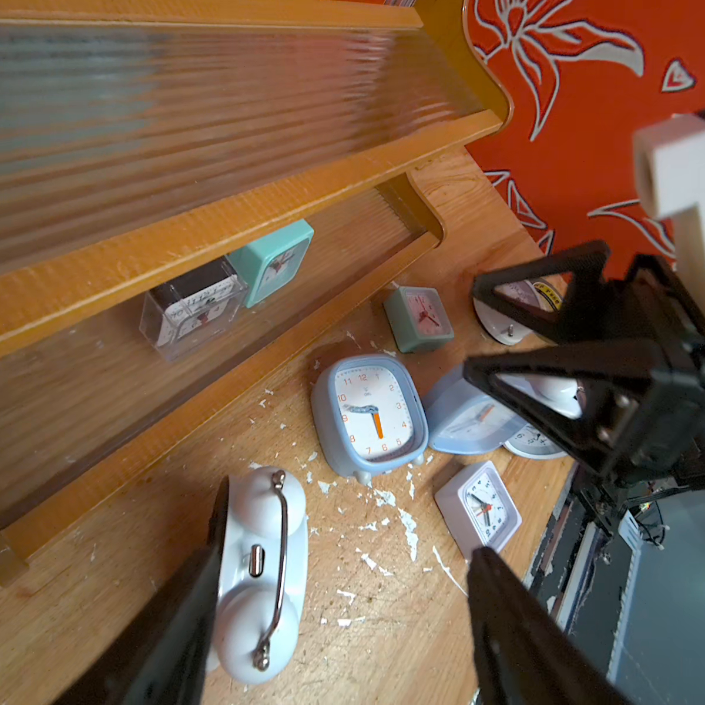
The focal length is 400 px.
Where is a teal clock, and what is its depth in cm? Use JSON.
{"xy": [416, 314], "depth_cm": 41.6}
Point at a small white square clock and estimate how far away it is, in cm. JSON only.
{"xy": [474, 503], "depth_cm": 35.1}
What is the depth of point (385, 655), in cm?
28.4
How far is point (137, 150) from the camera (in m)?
0.169
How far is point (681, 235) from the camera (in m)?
0.198
